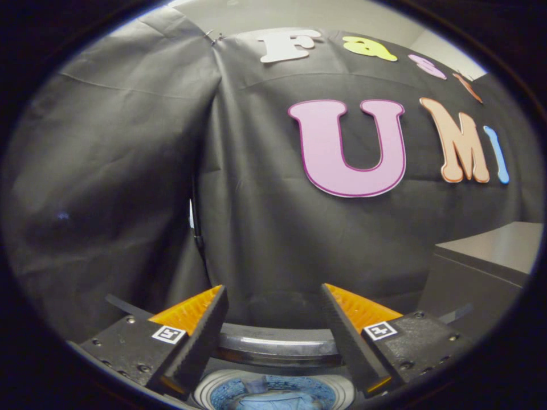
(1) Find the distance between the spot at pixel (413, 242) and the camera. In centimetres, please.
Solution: 32.8 centimetres from the camera.
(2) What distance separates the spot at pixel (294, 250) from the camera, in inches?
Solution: Maybe 15.6 inches.
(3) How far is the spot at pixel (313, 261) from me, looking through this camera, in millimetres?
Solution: That's 387 millimetres.
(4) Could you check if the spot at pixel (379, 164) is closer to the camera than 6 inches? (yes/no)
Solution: No
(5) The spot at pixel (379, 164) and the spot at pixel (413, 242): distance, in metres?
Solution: Around 0.220 metres.
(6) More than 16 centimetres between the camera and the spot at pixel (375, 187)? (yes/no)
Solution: Yes
